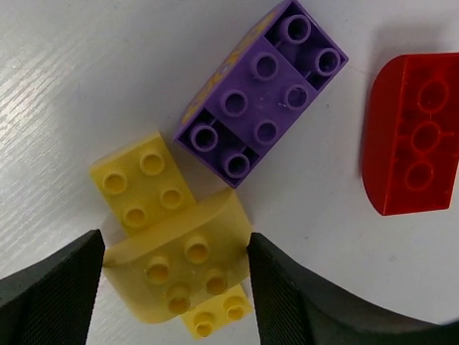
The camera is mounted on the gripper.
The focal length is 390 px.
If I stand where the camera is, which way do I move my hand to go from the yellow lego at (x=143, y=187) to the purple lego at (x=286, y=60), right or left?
Right.
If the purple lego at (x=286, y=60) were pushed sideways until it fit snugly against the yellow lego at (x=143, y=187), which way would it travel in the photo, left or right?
Left.
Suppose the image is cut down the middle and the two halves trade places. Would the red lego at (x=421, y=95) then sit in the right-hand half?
No.
